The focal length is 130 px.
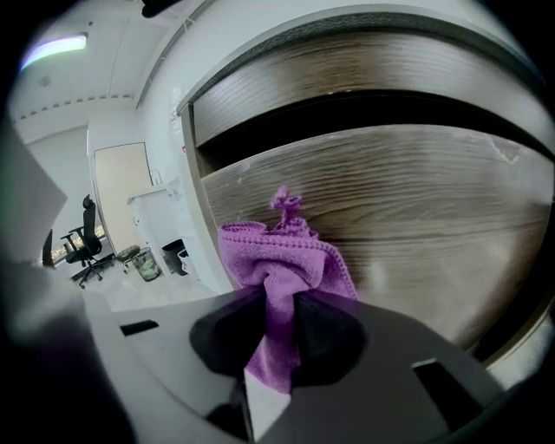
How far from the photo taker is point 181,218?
650mm

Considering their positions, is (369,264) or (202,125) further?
(202,125)

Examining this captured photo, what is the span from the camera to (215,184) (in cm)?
10.6

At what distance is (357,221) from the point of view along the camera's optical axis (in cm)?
6.9

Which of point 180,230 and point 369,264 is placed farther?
point 180,230

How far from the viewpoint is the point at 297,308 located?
3.69 inches

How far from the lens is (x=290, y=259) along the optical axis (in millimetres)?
89

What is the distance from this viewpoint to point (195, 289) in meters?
0.863

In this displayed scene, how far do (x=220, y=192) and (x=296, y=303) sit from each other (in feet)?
0.361

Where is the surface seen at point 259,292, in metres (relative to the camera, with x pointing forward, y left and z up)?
(0.092, 0.014, -0.053)

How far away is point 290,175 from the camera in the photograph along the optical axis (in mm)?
76

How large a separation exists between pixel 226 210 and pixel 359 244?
10.5cm

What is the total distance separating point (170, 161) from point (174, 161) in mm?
61

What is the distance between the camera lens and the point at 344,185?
6.5 centimetres

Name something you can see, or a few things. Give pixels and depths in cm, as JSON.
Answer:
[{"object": "purple cloth", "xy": [282, 256], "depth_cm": 9.0}]

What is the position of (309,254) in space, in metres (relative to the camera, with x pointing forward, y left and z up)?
(0.088, -0.021, -0.022)

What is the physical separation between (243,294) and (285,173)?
0.288ft

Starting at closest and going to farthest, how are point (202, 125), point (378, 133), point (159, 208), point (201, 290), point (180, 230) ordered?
point (378, 133) → point (202, 125) → point (180, 230) → point (201, 290) → point (159, 208)
